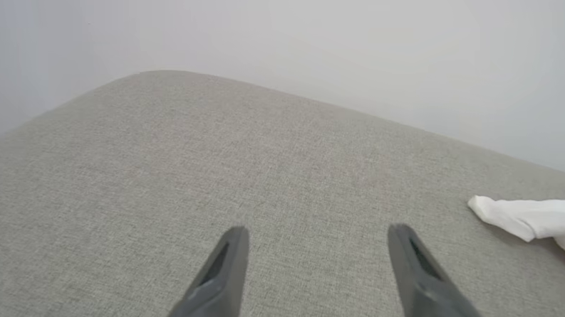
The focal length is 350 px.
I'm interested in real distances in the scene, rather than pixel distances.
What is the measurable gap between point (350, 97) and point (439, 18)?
6.88 inches

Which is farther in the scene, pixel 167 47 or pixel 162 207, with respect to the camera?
pixel 167 47

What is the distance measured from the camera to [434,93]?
546 mm

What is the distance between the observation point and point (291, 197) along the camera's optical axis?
26.3 centimetres

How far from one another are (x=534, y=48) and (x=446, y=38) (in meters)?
0.129

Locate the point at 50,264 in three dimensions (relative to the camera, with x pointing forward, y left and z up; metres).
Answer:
(0.200, 0.128, -0.059)

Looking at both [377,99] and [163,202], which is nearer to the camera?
[163,202]

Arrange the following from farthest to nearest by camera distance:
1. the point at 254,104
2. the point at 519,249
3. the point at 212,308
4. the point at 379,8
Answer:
the point at 379,8 > the point at 254,104 > the point at 519,249 > the point at 212,308

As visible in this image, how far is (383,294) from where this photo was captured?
0.198m

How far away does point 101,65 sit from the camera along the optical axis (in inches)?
26.90

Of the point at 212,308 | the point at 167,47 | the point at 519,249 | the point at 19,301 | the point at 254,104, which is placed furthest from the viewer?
the point at 167,47

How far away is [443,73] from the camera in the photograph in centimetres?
52.9

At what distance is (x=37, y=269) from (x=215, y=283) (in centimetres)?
17.3

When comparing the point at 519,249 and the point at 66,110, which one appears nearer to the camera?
the point at 519,249

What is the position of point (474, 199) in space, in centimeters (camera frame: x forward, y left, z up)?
(26.7, -15.5, -3.3)

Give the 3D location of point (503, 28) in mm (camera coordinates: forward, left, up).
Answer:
(480, -315, 189)

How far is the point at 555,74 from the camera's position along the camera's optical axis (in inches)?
19.21

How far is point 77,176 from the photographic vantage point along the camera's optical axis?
0.266 metres

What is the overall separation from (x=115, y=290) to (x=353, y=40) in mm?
476

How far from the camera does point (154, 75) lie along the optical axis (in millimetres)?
467

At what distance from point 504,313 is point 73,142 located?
1.123 feet

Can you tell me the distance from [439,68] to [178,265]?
485mm

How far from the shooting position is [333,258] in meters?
0.219
